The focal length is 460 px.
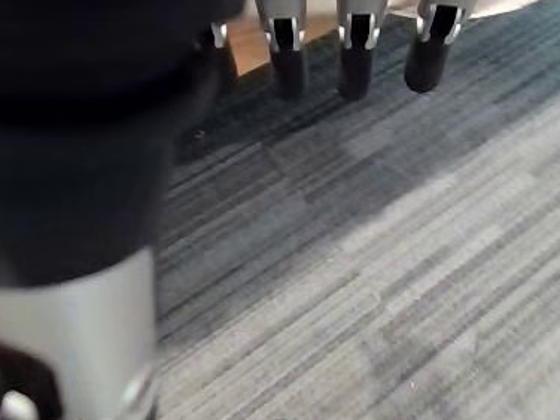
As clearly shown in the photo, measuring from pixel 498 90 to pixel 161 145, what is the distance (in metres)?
0.80

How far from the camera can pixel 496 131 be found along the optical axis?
0.70m

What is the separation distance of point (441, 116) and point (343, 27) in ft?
2.02

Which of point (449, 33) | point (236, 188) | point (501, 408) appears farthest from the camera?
point (236, 188)

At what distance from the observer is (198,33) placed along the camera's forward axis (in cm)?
6.9

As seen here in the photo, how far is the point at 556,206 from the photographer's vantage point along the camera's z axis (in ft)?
2.11

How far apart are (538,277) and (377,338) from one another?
24.1 cm

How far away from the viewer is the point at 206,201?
688mm

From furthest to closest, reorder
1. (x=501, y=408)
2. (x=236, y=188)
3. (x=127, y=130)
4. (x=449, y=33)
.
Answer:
(x=236, y=188), (x=501, y=408), (x=449, y=33), (x=127, y=130)

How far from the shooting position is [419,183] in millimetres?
673

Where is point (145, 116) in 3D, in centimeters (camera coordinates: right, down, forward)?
(-1.8, -1.3, 6.6)

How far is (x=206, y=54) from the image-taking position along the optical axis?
73mm

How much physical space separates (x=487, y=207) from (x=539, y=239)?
0.08m

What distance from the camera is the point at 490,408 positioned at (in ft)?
1.78

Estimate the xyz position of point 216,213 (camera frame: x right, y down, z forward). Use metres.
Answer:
(-0.087, 0.005, 0.678)

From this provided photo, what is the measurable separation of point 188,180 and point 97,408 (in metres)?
0.63

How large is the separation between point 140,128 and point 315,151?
65.4 cm

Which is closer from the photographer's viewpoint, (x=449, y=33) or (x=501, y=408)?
(x=449, y=33)

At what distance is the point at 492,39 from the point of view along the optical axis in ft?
2.59

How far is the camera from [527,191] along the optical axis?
656mm

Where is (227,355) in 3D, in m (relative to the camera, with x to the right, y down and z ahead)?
(-0.062, 0.177, 0.594)

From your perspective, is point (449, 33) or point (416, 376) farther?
point (416, 376)

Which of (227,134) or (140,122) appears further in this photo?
(227,134)
